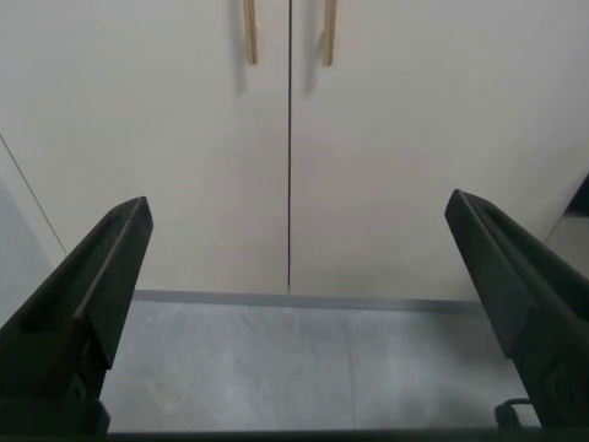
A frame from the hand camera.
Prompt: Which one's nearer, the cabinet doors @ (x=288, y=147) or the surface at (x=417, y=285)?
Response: cabinet doors @ (x=288, y=147)

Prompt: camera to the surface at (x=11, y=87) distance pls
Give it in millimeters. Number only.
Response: 465

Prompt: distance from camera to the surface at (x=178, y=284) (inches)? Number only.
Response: 28.0

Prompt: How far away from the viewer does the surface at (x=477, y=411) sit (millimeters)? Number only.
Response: 694

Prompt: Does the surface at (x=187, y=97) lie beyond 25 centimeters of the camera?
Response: Yes

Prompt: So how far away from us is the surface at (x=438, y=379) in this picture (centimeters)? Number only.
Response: 73.3

